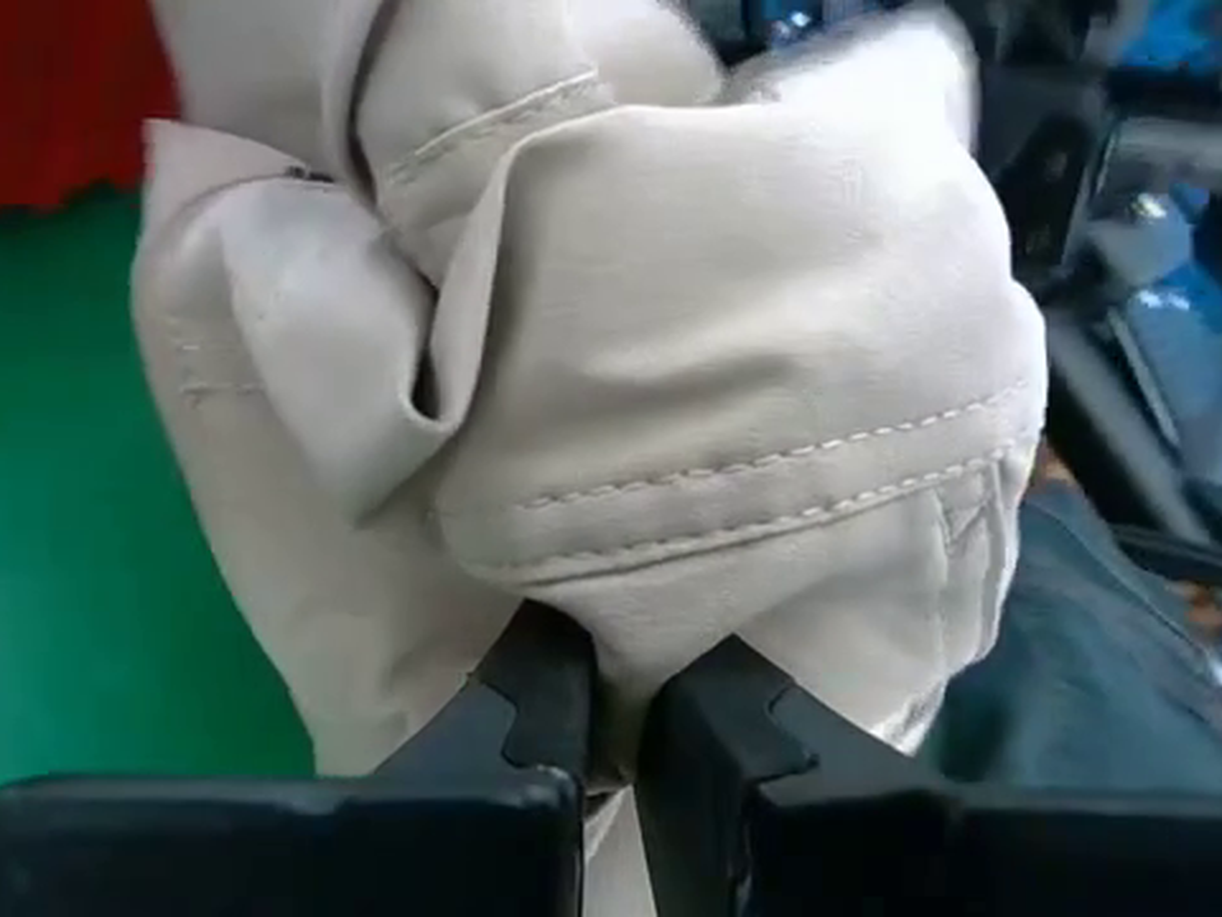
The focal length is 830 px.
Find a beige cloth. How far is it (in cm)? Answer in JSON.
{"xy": [607, 368], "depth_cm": 8.5}
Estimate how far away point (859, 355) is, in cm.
8.5
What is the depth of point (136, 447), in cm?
26.8
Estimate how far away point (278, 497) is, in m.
0.112
